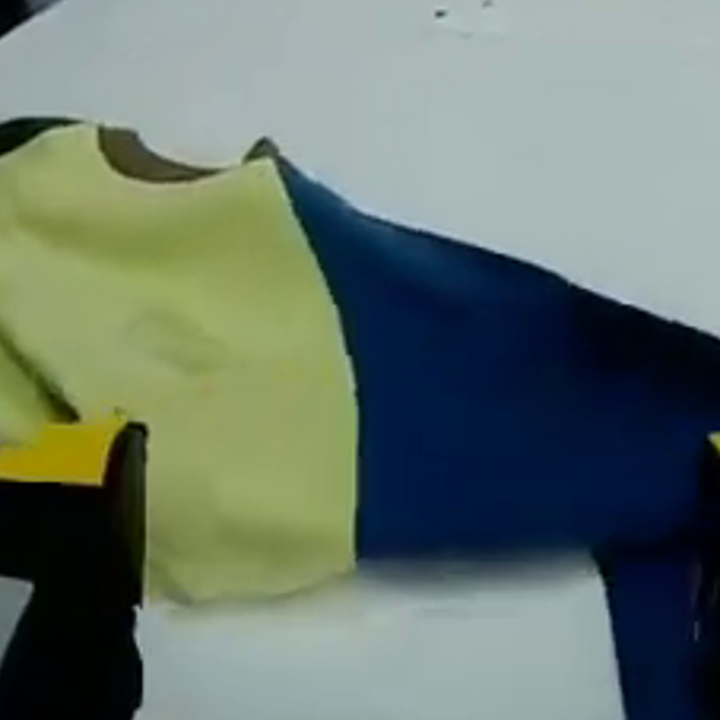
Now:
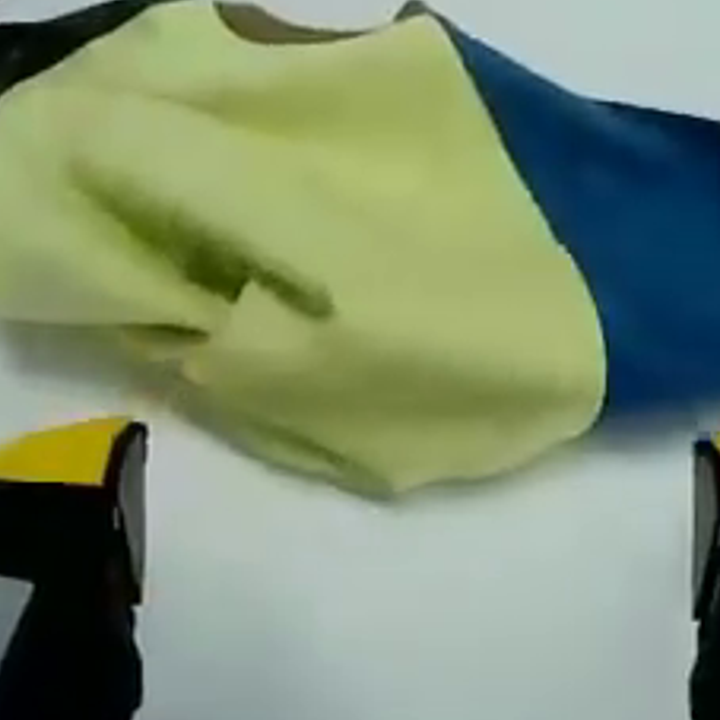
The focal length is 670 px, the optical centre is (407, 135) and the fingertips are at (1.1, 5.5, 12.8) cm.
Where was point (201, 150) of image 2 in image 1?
[62, 280]
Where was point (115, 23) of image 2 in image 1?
[18, 142]
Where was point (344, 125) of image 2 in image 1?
[184, 264]
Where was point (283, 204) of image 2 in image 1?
[124, 337]
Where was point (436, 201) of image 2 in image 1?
[253, 342]
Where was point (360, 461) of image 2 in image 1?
[167, 569]
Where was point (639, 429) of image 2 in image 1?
[404, 571]
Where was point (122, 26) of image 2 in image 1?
[22, 146]
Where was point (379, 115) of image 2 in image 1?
[215, 256]
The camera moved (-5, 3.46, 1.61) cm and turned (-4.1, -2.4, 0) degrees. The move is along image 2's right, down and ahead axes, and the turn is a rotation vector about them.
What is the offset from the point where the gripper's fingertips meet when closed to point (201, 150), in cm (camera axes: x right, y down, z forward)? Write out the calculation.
Match in image 1: (62, 280)
Lens distortion: too large to triangulate
Depth by eye ≈ 19.4 cm
Right of the camera ≈ -6.2 cm
Down from the camera ≈ 0.5 cm
Offset = (right, down, depth) - fingertips = (-6.2, 0.5, 19.4) - (1.1, 5.5, 12.8) = (-7.3, -5.0, 6.6) cm
Would the fingertips close on that exact spot? no
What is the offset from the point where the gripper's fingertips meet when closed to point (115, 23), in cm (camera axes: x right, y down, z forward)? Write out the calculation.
Match in image 1: (18, 142)
Lens distortion: too large to triangulate
Depth by eye ≈ 28.9 cm
Right of the camera ≈ -13.6 cm
Down from the camera ≈ -5.2 cm
Offset = (right, down, depth) - fingertips = (-13.6, -5.2, 28.9) - (1.1, 5.5, 12.8) = (-14.7, -10.7, 16.1) cm
Would the fingertips close on that exact spot? no
